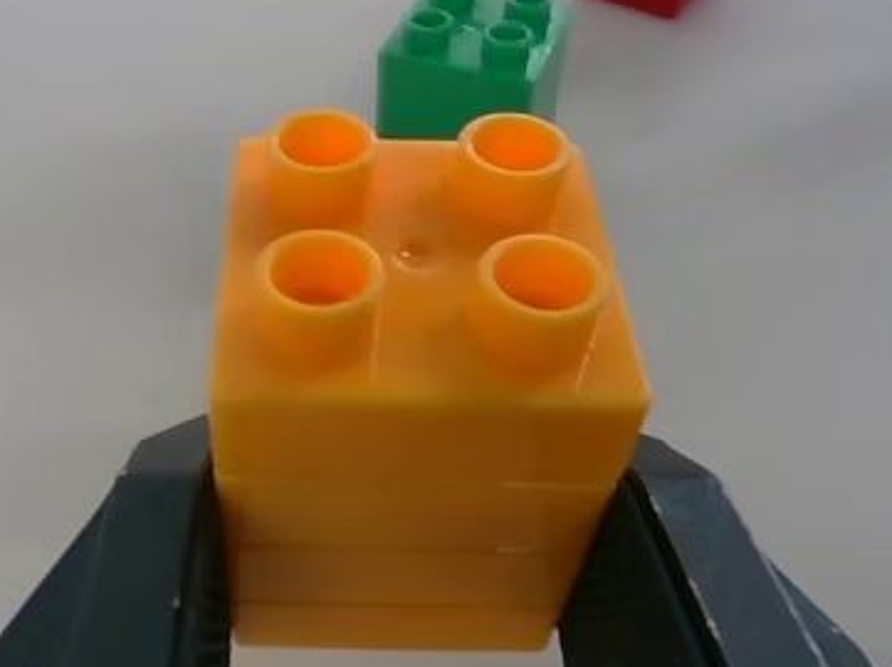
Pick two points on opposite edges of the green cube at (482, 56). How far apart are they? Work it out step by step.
True span ≈ 4.1 cm
Endpoints: (379, 56), (564, 56)
Apparent span = 564 − 379 = 185 px
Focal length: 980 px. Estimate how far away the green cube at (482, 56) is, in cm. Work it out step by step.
Depth = focal length × true span / apparent span = 980 × 4.1 / 185 = 21.7 cm
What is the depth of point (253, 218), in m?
0.086
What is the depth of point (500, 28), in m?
0.204
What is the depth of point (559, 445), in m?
0.075
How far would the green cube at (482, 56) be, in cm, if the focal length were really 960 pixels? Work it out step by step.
Depth = focal length × true span / apparent span = 960 × 4.1 / 185 = 21.3 cm
